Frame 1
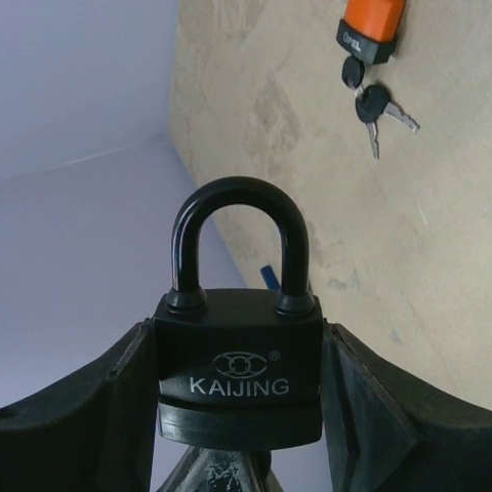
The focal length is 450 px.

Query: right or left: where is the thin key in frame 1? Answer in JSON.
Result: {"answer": "right"}
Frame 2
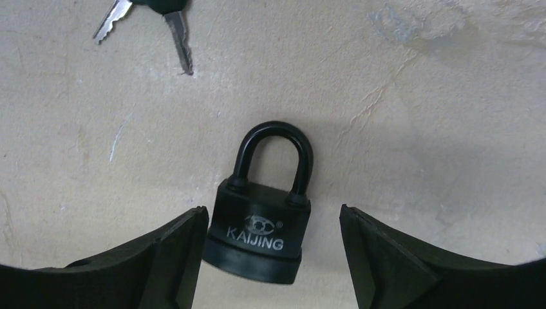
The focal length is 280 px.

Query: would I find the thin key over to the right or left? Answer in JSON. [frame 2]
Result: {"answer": "left"}
